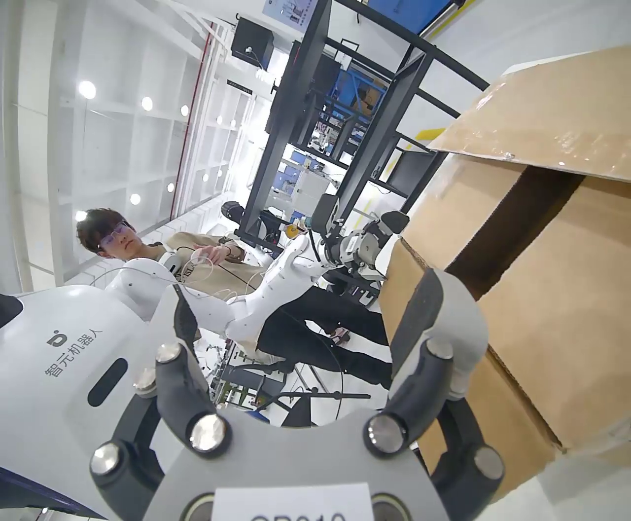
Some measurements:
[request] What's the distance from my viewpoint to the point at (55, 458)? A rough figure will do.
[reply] 9 in.
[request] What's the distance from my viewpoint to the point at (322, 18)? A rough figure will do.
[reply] 24 in.
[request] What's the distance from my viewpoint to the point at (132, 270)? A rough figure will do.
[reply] 19 in.
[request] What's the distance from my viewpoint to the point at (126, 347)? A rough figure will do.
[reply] 14 in.
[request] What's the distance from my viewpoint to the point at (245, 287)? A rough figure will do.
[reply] 37 in.
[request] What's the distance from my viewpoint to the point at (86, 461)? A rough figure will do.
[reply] 10 in.
